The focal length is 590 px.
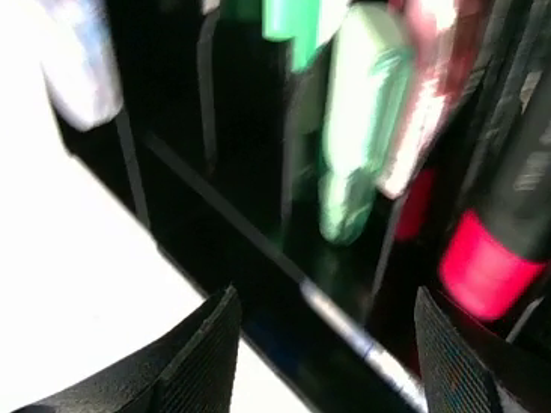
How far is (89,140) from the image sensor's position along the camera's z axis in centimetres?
34.1

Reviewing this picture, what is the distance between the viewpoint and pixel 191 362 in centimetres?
10.5

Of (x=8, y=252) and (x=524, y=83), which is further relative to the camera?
(x=8, y=252)

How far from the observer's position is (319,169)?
200mm

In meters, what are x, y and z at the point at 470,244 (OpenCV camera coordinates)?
(0.056, 0.011, 0.166)

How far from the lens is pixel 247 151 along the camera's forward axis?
0.237 m

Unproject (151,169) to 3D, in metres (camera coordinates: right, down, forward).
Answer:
(-0.054, -0.016, 0.270)

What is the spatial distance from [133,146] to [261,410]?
30.6 cm

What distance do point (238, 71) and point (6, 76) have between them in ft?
1.375

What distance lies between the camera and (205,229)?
0.306 meters

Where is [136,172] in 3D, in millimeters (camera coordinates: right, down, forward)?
(-61, -15, 269)

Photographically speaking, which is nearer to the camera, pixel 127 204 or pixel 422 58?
pixel 422 58

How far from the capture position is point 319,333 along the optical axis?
0.878ft

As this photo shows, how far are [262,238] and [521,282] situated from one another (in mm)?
92

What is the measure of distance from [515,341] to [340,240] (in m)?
0.067

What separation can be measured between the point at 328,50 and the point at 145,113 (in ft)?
0.340

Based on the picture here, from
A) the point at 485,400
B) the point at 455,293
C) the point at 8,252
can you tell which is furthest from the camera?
the point at 8,252

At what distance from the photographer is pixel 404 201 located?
0.549 feet

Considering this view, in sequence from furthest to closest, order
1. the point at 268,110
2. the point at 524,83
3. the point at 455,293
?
the point at 268,110, the point at 455,293, the point at 524,83

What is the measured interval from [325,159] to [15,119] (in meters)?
0.491

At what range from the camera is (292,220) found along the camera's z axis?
0.213m

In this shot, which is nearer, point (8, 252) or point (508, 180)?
point (508, 180)

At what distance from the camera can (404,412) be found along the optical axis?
24.2cm
